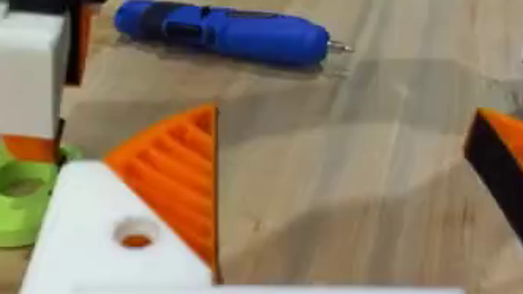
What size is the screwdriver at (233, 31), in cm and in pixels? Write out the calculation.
Real span ≈ 23.1 cm
Edges: (117, 12), (351, 51)
Apparent span = √((351 − 117)² + (51 − 12)²) = 237 px
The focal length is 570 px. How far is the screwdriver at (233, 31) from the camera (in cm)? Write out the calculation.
Distance from the camera = focal length × real span / apparent span = 570 × 23.1 / 237 = 55.6 cm
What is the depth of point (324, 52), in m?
0.516
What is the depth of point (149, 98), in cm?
49.0
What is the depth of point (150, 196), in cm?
14.9
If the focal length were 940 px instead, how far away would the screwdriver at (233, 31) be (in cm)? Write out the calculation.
Distance from the camera = focal length × real span / apparent span = 940 × 23.1 / 237 = 91.6 cm
